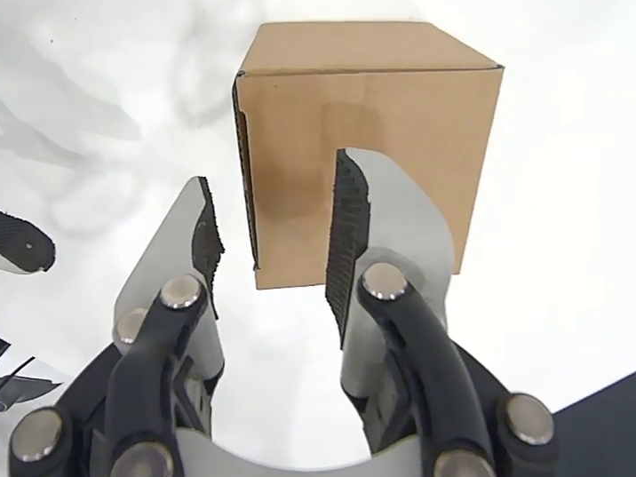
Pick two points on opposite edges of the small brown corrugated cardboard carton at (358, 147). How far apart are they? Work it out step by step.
True span ≈ 8.0 cm
Edge pixels: (241, 158), (487, 137)
Span in pixels = √((487 - 241)² + (158 - 137)²) = 247 px
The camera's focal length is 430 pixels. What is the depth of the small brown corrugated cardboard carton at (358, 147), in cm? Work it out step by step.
Depth = focal length · true span / span in pixels = 430 · 8.0 / 247 = 13.9 cm
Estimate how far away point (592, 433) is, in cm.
33.3
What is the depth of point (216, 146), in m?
0.23
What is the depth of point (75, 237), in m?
0.26
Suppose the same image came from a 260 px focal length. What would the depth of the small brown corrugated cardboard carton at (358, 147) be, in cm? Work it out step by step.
Depth = focal length · true span / span in pixels = 260 · 8.0 / 247 = 8.4 cm
